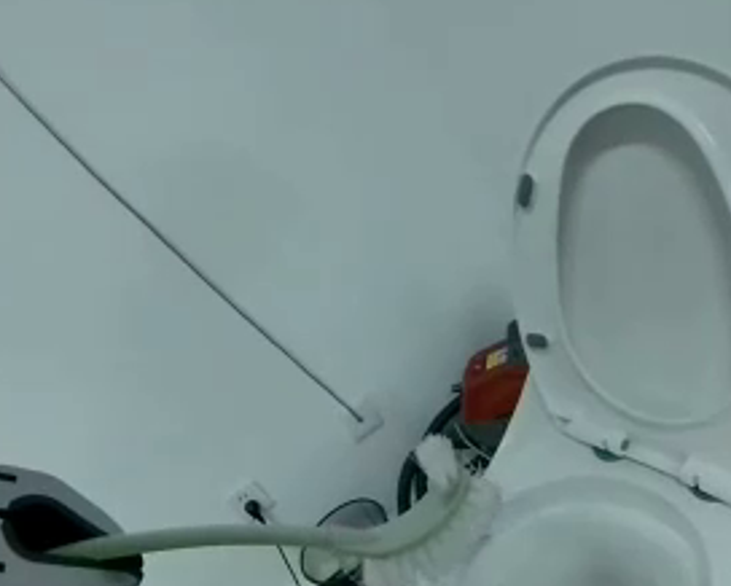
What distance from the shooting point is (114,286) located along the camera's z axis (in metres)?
0.806

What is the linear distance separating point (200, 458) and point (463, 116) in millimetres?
1020

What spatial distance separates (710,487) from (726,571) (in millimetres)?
86

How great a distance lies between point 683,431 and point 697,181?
9.52 inches

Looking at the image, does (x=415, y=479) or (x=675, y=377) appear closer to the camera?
(x=675, y=377)

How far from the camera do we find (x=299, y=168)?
3.075ft

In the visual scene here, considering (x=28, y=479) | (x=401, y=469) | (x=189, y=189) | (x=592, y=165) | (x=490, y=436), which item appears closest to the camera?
(x=28, y=479)

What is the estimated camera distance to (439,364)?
1056mm

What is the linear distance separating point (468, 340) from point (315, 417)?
0.462m

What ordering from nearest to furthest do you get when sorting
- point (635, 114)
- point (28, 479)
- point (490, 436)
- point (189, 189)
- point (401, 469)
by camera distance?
point (28, 479)
point (635, 114)
point (490, 436)
point (189, 189)
point (401, 469)

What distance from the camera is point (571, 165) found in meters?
0.405

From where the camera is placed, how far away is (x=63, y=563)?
0.180 metres

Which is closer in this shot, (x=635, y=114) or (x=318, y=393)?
(x=635, y=114)

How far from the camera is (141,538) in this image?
201 mm

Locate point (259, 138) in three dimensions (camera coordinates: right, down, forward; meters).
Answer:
(-0.229, -0.341, 0.911)

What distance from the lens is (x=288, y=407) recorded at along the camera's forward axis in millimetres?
916

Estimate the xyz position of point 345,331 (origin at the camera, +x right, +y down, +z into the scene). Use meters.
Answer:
(-0.048, 0.090, 0.968)

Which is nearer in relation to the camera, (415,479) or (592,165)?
(592,165)

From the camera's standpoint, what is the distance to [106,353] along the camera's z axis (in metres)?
0.794

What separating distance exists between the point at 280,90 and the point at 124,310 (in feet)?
1.894

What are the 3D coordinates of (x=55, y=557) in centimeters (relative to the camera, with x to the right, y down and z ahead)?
(-19.7, 14.4, 18.1)

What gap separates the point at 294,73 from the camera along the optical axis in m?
0.935

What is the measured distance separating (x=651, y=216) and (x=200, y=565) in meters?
1.108
